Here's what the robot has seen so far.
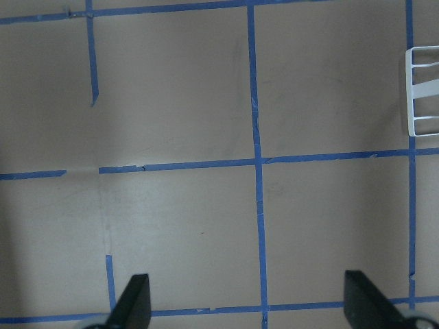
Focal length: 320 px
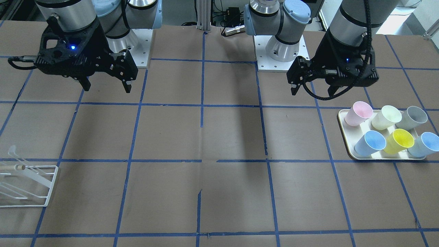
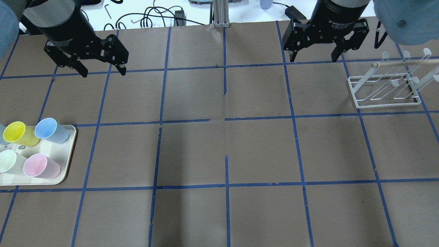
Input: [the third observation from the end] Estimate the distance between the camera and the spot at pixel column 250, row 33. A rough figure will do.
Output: 47 cm
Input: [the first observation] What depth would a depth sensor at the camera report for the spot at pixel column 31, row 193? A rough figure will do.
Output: 51 cm
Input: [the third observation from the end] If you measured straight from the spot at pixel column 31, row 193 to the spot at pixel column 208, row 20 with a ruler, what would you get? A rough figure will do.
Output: 39 cm
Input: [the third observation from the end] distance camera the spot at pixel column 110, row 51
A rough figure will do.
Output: 48 cm
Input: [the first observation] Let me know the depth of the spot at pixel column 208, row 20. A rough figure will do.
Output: 47 cm
